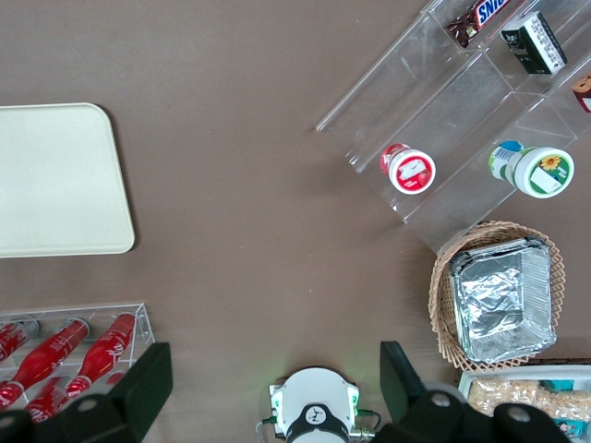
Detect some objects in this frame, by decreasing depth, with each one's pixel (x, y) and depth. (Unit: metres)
wicker basket: [440, 305]; 0.655 m
foil-wrapped package: [502, 298]; 0.605 m
clear plastic organizer: [441, 98]; 0.572 m
clear plastic bin: [414, 70]; 0.561 m

